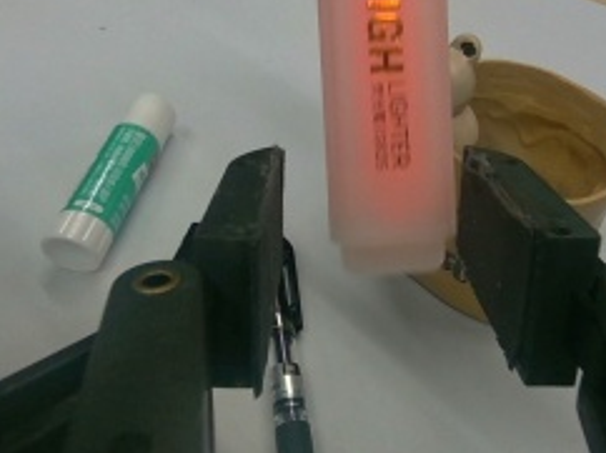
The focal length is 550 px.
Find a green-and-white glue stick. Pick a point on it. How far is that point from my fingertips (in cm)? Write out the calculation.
Where the fingertips would meet: pixel (367, 191), depth ~ 11.2 cm
Green-and-white glue stick: pixel (113, 181), depth ~ 24.2 cm
Ahead = object depth - fingertip depth = 24.2 - 11.2 = 13.0 cm
Right of the fingertips ~ -10.3 cm
Down from the fingertips ~ 0.3 cm
Distance = sqrt(ahead**2 + right**2 + down**2) = sqrt(13.0**2 + (-10.3)**2 + 0.3**2) = 16.6 cm
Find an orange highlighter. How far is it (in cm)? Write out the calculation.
Location: (386, 73)
Edge pixels: (321, 69), (448, 62)
Size in pixels = sqrt((448 - 321)**2 + (69 - 62)**2) = 127 px
Physical size ~ 2.4 cm
Distance from the camera = focal length * physical size / size in pixels = 550 * 2.4 / 127 = 10.4 cm
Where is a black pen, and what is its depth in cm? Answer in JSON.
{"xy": [286, 369], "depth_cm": 19.2}
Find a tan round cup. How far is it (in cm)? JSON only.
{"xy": [597, 128], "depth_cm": 19.7}
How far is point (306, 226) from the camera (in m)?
0.251
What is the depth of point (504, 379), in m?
0.198
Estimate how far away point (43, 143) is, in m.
0.292
